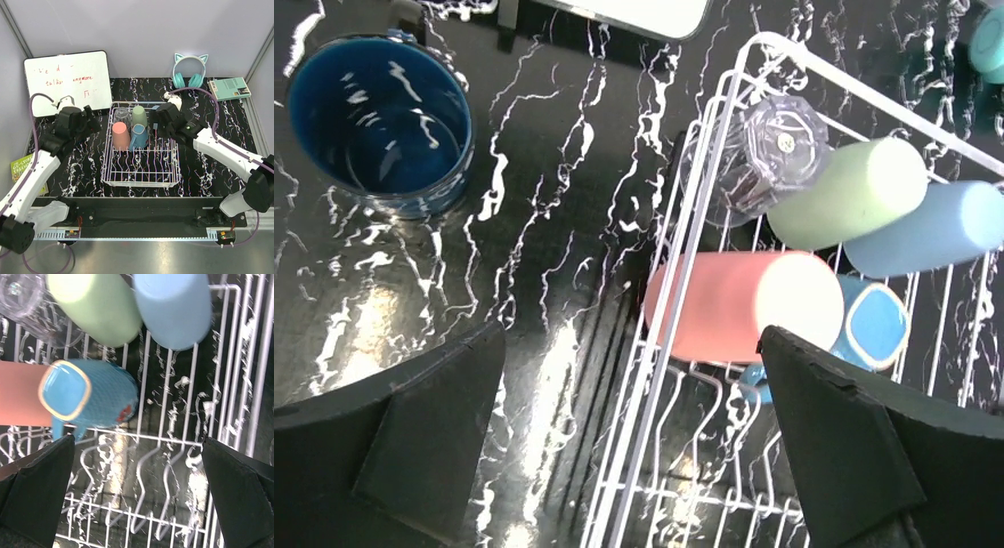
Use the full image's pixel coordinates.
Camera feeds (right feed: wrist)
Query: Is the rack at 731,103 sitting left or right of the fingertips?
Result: Right
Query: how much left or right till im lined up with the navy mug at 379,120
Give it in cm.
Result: Left by 17.4 centimeters
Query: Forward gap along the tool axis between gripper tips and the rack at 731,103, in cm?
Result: ~17.5 centimeters
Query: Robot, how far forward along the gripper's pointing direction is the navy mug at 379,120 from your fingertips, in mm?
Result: ~187 millimeters
